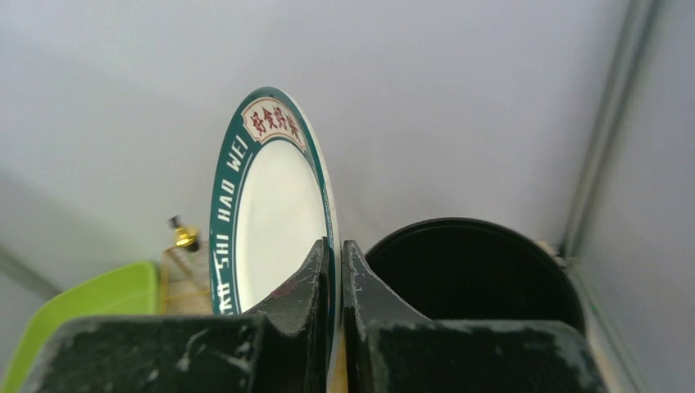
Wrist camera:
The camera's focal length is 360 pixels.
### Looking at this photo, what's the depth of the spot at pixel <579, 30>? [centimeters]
Close to 44.6 centimeters.

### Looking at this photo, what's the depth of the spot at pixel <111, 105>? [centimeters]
Close to 54.1 centimeters.

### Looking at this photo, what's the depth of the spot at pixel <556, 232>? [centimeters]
Close to 69.8 centimeters.

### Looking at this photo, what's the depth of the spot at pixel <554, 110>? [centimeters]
Close to 52.0 centimeters.

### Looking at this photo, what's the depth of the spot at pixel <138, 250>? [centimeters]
Close to 78.1 centimeters.

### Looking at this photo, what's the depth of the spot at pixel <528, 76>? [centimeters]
Close to 48.8 centimeters.

